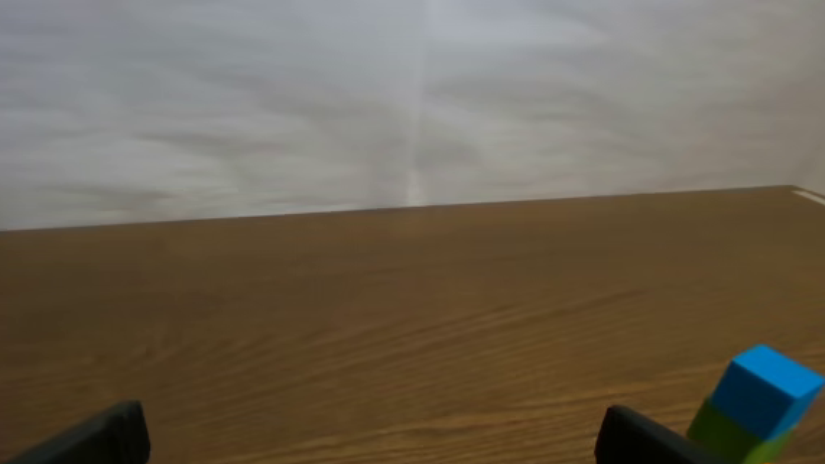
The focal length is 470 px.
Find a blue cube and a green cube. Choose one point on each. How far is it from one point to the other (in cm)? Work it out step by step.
Blue cube: at (767, 389), depth ≈ 20.7 cm
Green cube: at (715, 431), depth ≈ 23.2 cm
Difference in the image plane ≈ 2.8 cm
Depth difference = 23.2 - 20.7 = 2.5 cm
Straight-line distance = √(difference in the image plane² + depth difference²) = √(2.8² + 2.5²) = 3.8 cm
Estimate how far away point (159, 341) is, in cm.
39.5
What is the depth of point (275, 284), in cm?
48.7
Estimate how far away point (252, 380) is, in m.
0.36
